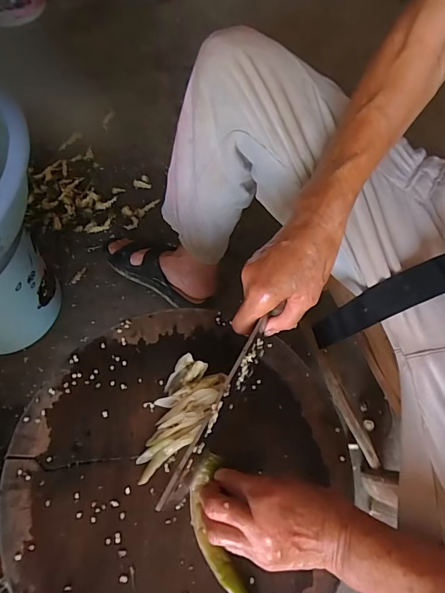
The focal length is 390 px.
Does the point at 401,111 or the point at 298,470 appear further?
the point at 298,470

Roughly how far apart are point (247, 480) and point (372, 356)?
0.278 metres

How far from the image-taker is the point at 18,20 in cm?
101.9

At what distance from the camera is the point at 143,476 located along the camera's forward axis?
0.412 metres

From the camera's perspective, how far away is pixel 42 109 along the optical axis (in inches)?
50.34

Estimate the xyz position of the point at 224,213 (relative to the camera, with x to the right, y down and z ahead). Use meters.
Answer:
(0.004, -0.131, 0.587)

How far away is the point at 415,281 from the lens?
1.133ft

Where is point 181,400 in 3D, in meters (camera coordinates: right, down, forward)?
(-0.045, 0.112, 0.432)

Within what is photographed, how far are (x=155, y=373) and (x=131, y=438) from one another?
0.237ft

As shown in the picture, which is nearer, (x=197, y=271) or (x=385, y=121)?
(x=385, y=121)

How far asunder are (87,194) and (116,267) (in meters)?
0.236

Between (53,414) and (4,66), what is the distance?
46.27 inches

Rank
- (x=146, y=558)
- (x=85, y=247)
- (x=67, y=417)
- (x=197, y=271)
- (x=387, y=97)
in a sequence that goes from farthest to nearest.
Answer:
(x=85, y=247), (x=197, y=271), (x=67, y=417), (x=146, y=558), (x=387, y=97)

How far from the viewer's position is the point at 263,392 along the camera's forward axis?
449mm

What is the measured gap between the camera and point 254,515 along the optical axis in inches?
13.31

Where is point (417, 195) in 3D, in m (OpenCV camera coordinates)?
(0.204, -0.107, 0.394)

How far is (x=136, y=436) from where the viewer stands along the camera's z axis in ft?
1.393

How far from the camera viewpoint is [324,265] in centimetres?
33.3

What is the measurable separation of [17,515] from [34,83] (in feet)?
4.225

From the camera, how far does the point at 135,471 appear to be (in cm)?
41.3

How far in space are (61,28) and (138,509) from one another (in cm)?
125.6

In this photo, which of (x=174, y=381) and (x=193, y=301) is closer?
(x=174, y=381)

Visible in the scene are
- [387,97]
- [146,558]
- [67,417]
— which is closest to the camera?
[387,97]
